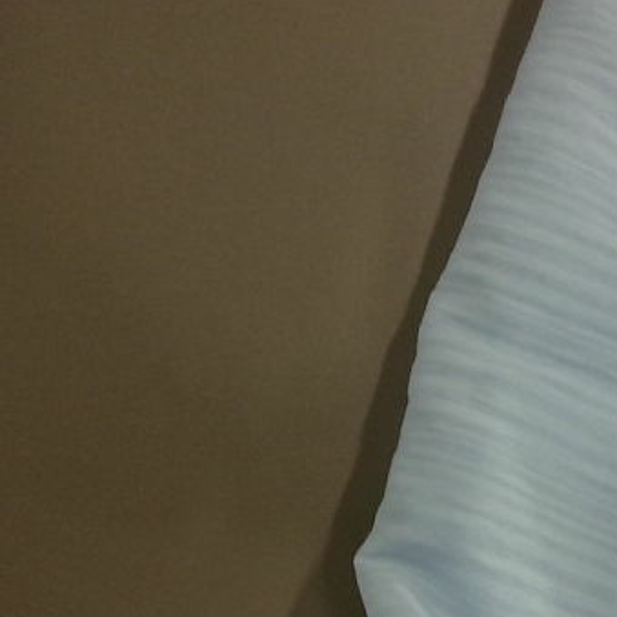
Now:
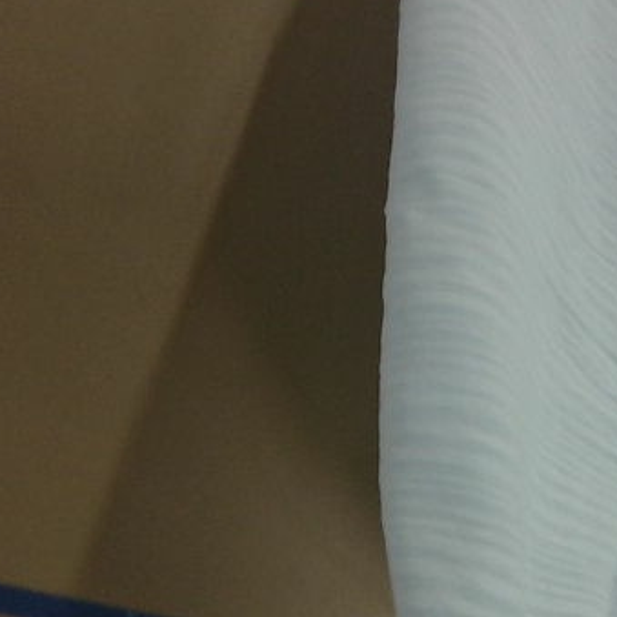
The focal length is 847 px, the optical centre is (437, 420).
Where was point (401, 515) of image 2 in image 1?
moved
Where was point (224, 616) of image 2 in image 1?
out of view
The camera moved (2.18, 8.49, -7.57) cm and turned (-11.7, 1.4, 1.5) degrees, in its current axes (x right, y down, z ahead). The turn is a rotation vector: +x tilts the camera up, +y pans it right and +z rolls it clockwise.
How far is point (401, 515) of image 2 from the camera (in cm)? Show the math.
In image 1: it moved, so can't triangulate
Depth ≈ 18.4 cm
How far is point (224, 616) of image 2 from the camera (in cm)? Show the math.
In image 1: out of view, so can't triangulate
Depth ≈ 27.1 cm
